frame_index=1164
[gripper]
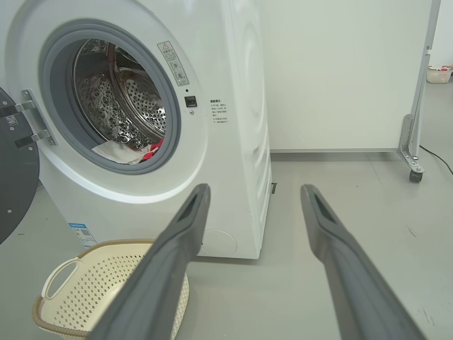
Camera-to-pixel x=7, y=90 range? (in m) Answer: Pixel x=7, y=90 sits about 0.558 m away.
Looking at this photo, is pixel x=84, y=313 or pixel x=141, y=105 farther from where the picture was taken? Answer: It's pixel x=141, y=105.
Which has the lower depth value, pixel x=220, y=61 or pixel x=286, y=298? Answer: Going with pixel x=220, y=61.
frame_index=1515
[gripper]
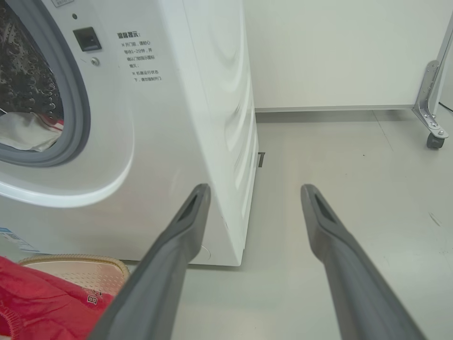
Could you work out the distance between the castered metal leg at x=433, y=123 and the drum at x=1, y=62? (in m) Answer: It's about 1.236 m.
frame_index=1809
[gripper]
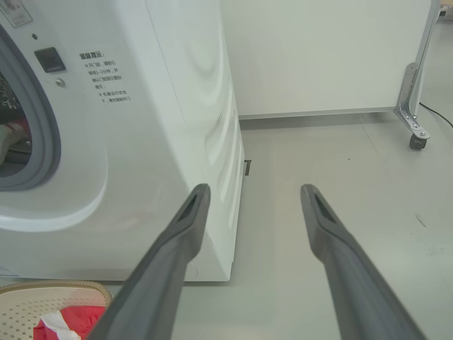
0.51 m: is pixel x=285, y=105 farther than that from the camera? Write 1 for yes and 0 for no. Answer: 1
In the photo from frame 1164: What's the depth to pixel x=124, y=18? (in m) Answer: The camera is 0.439 m from pixel x=124, y=18.
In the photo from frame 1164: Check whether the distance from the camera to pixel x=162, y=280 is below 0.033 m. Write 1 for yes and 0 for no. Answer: 0
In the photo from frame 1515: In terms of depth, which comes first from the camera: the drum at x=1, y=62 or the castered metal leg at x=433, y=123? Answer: the drum
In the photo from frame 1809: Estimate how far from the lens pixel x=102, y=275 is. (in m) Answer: The camera is 0.498 m from pixel x=102, y=275.
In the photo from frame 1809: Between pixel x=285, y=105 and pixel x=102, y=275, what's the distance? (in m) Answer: I'd say 0.767 m.
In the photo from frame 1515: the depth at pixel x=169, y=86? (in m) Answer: It's 0.250 m away.
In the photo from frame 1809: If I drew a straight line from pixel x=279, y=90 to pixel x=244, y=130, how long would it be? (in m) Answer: It comes to 0.243 m.
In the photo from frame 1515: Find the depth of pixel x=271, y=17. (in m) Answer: 0.721 m or so.
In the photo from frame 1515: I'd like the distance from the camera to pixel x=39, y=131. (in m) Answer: Maybe 0.432 m.
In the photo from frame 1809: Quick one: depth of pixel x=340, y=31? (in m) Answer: 0.697 m.
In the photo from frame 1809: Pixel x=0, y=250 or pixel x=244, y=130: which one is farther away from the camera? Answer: My answer is pixel x=244, y=130.
